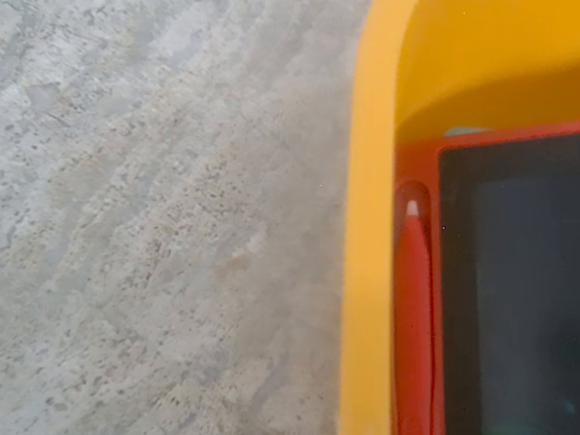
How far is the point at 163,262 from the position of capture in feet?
0.557

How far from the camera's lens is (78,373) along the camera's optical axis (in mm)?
163

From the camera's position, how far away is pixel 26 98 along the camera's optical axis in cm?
18.4

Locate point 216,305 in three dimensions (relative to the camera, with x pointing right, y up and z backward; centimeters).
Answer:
(-2.0, -2.3, -16.6)

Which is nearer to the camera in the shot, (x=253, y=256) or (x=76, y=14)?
(x=253, y=256)

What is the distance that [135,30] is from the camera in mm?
189

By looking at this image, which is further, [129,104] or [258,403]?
[129,104]

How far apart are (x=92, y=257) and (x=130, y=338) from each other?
0.025 meters

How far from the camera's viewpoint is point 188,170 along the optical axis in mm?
176

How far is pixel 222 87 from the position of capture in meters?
0.183

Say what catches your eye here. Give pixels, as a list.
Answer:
- red stylus (411, 362)

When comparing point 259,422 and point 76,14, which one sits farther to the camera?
point 76,14

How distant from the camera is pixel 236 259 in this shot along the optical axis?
169 millimetres

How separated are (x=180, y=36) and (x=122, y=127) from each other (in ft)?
0.109

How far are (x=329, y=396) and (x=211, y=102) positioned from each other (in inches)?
3.55

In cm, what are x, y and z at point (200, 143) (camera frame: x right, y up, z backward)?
(-2.6, 2.1, -17.8)

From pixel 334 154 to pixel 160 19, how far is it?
7.0 cm

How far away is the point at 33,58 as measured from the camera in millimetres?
187
